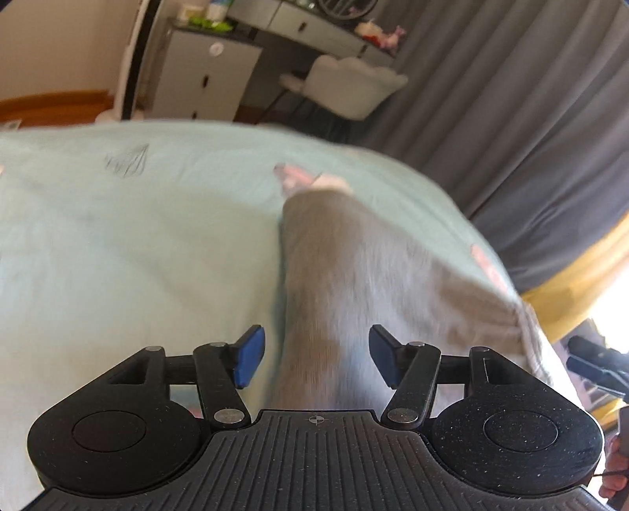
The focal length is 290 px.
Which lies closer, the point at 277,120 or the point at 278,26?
the point at 278,26

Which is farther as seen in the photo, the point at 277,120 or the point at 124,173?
the point at 277,120

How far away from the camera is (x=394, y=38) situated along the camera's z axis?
1.278 m

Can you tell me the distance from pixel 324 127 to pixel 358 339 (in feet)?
5.378

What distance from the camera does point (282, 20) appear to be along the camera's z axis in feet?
2.946

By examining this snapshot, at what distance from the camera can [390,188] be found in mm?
470

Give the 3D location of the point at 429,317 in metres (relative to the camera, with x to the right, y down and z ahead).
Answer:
(0.090, 0.046, 0.222)

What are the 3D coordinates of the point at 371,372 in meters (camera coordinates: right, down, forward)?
(0.029, 0.061, 0.149)

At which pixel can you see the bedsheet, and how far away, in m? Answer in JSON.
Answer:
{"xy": [137, 236], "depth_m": 0.198}

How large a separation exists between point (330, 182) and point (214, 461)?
1.219ft

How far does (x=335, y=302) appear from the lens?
0.557 ft

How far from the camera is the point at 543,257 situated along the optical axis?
3.112 feet

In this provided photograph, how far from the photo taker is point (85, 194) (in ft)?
0.637

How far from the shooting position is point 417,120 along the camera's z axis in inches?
51.34

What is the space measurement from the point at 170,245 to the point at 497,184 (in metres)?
1.237

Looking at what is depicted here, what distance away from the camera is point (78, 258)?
0.534 feet

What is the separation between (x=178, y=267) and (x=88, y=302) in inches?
2.88

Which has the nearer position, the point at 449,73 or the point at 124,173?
the point at 124,173
